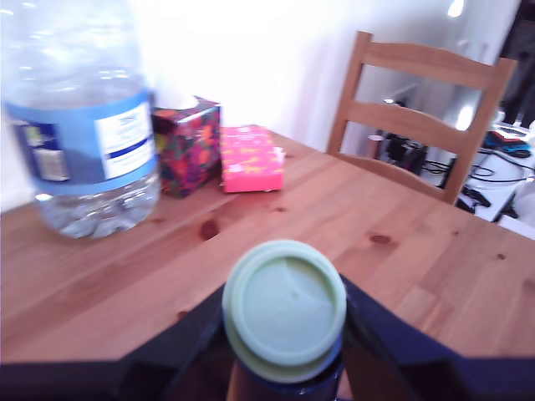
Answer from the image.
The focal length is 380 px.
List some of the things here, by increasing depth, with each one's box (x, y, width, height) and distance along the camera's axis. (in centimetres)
large clear water bottle: [1, 0, 159, 238], 38.0 cm
colorful tissue box: [152, 97, 69, 101], 52.1 cm
pink box: [221, 126, 62, 66], 59.7 cm
wooden chair: [328, 32, 188, 172], 79.5 cm

